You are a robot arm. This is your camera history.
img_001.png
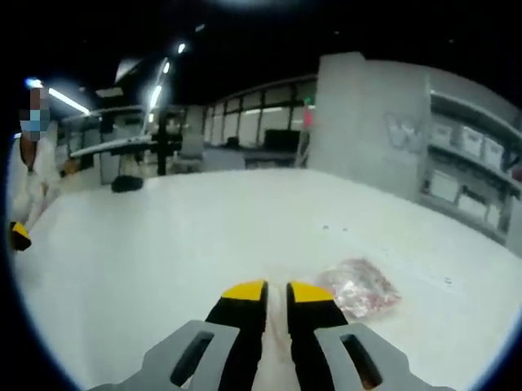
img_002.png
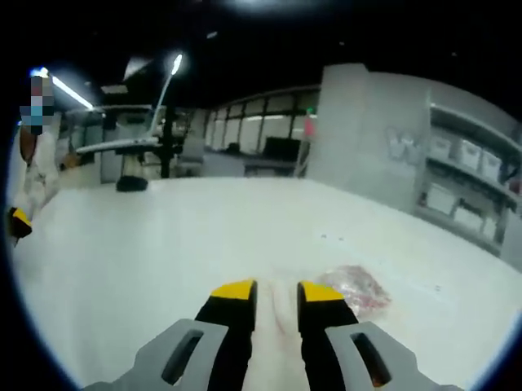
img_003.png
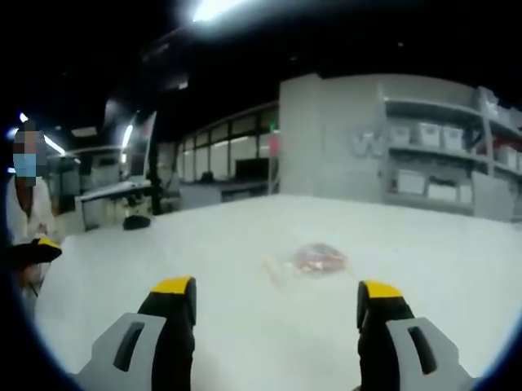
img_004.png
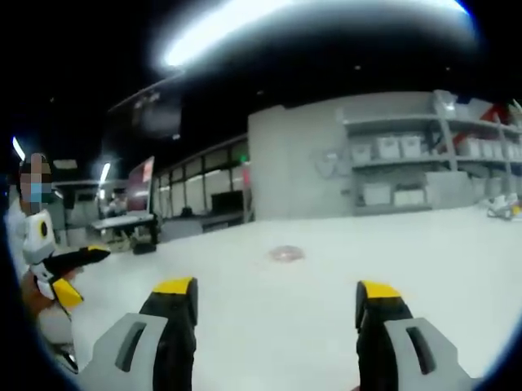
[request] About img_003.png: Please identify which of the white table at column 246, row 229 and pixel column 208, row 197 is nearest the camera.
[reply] The white table at column 246, row 229
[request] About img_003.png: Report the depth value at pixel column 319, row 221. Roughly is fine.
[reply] 0.5 metres
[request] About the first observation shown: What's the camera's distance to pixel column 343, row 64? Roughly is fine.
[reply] 2.3 metres
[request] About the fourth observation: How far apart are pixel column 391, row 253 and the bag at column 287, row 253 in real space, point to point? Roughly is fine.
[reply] 0.3 metres
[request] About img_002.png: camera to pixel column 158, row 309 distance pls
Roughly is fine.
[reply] 0.1 metres
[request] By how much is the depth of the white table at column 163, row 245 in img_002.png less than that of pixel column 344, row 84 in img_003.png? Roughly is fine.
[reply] 2.4 metres
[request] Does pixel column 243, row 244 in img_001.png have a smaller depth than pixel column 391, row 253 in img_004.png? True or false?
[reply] True
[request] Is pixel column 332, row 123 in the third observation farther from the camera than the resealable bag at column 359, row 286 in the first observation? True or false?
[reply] True
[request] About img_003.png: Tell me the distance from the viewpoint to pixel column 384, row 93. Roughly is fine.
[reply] 2.2 metres
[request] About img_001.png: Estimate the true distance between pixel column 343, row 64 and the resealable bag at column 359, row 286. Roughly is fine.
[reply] 3.8 metres
